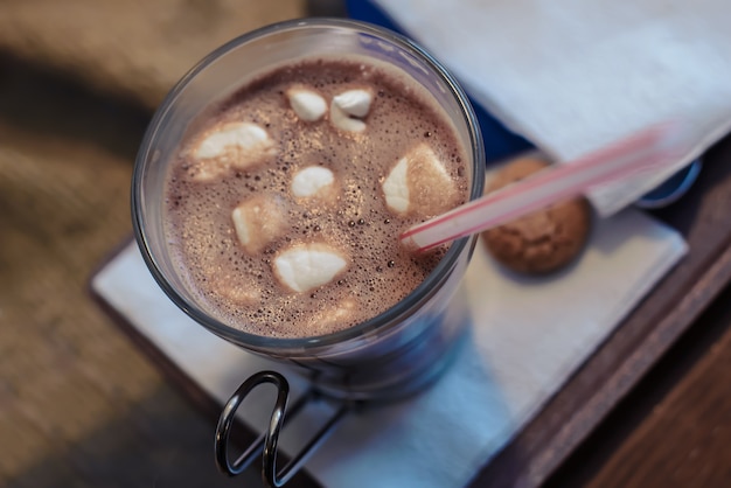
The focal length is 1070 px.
<question>Before I do anything, I need to know how wide the round cookie located at (x=537, y=228) is.
A. 3.5 centimetres B. 5.1 centimetres</question>
<answer>A. 3.5 centimetres</answer>
<question>Tell me how wide the red and white striped straw located at (x=550, y=186) is.</question>
<answer>0.7 centimetres</answer>
<question>will need to grip the clear glass cup located at (x=381, y=337), how wide is it
A. 6.5 centimetres B. 4.4 centimetres C. 9.4 centimetres</question>
<answer>C. 9.4 centimetres</answer>
<question>I'm trying to tell which is farther from the camera, the red and white striped straw located at (x=550, y=186) or the hot chocolate located at (x=312, y=196).
A. the red and white striped straw B. the hot chocolate</question>
<answer>B. the hot chocolate</answer>
<question>For my lab report, what is the width of the rim of glass cup located at (x=362, y=326)?
A. 16.1 centimetres B. 4.6 centimetres C. 8.6 centimetres</question>
<answer>C. 8.6 centimetres</answer>
<question>Am I right that the hot chocolate located at (x=312, y=196) is wider than 6 centimetres?
A. No B. Yes</question>
<answer>B. Yes</answer>
<question>What is the distance between the camera and the round cookie located at (x=537, y=228)?
A. 65.0 centimetres B. 8.4 centimetres C. 16.6 centimetres D. 32.8 centimetres</question>
<answer>D. 32.8 centimetres</answer>
